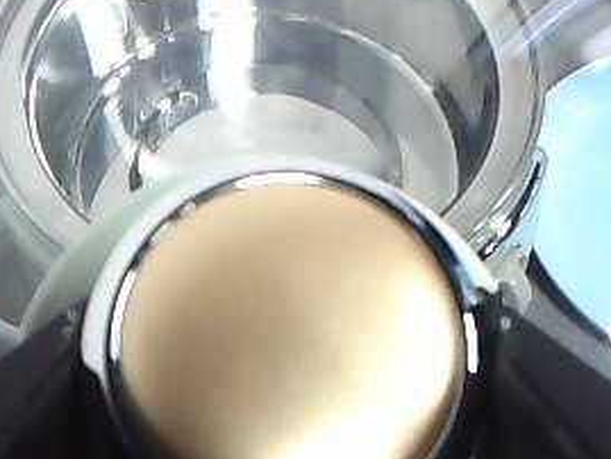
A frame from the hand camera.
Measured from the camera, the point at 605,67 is 23 inches away.
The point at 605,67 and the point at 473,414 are 20 inches apart.
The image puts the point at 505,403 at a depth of 4 inches.
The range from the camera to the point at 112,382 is 4 inches.
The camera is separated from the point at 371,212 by 4 inches.
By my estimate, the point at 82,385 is 4 inches from the camera.
